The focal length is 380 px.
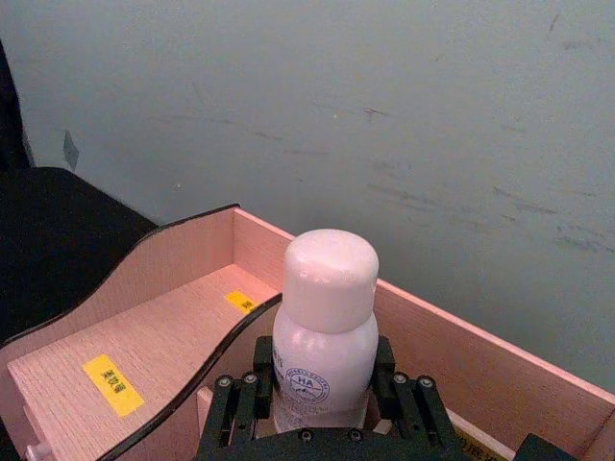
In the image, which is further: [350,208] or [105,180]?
[105,180]

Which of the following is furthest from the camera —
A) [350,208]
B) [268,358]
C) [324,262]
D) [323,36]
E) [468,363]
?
[350,208]

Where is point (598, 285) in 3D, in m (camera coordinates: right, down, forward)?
(0.187, 0.035, 0.239)

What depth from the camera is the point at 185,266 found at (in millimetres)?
301

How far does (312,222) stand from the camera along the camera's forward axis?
14.88 inches

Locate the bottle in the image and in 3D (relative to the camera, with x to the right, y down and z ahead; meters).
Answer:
(327,307), at (0.007, 0.025, 0.122)

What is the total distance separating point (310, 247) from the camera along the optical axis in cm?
12.6

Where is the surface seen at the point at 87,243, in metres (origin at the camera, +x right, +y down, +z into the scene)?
(-0.297, 0.018, 0.513)

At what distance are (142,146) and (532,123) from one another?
48.6 cm

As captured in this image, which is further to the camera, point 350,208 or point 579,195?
point 350,208

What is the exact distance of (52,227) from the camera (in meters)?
0.54

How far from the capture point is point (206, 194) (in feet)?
1.57

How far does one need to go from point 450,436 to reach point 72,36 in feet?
2.28

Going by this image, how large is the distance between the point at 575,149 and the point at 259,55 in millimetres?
265

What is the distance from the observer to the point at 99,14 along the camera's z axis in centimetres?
49.8

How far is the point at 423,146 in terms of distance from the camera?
28.2cm

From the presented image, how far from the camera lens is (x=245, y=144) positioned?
1.319 ft

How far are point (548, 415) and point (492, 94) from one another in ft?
0.62
